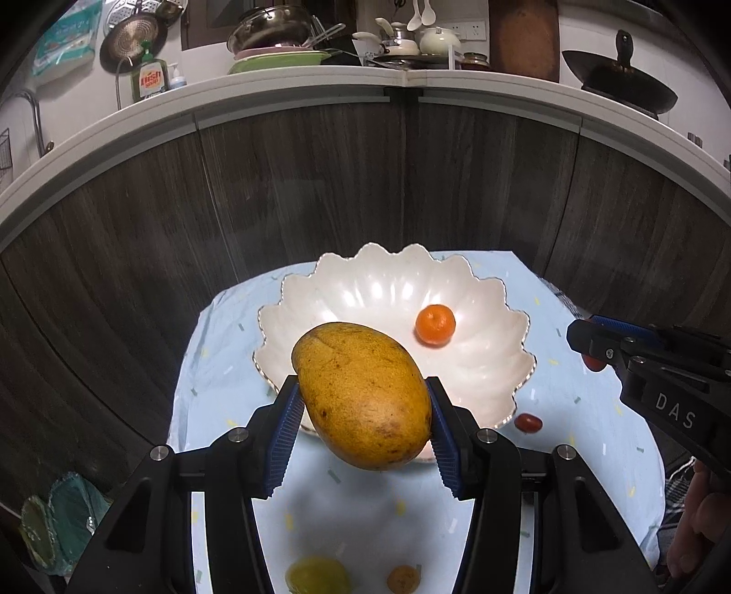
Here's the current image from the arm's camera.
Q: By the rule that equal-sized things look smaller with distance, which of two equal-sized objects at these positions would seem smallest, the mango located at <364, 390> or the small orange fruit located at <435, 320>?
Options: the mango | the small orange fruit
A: the small orange fruit
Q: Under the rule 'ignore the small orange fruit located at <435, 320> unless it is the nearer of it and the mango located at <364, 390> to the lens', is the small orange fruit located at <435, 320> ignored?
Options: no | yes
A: yes
